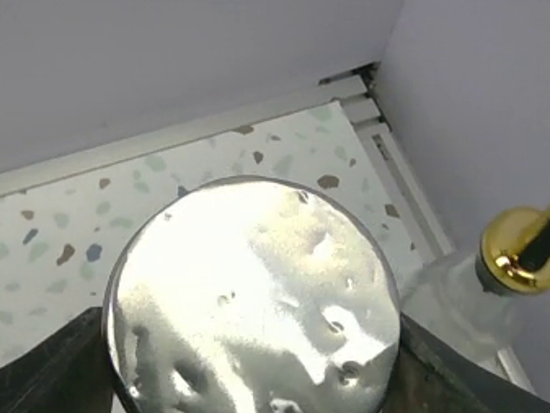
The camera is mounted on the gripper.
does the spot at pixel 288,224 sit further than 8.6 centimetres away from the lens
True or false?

True

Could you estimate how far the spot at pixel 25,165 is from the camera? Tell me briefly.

Maybe 54.9 centimetres.

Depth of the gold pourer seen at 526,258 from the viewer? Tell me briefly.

It's about 24.2 centimetres away.

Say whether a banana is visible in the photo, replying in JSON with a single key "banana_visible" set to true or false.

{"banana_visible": false}

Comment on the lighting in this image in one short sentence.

Bright light causes strong glare on the shiny silver surface.

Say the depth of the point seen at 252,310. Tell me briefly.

It's about 11.7 centimetres away.

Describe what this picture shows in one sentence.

A round, shiny silver object with a dented surface is seen up close between dark gripper fingers, above a white speckled surface, with a clear bottle with a gold top to the right.

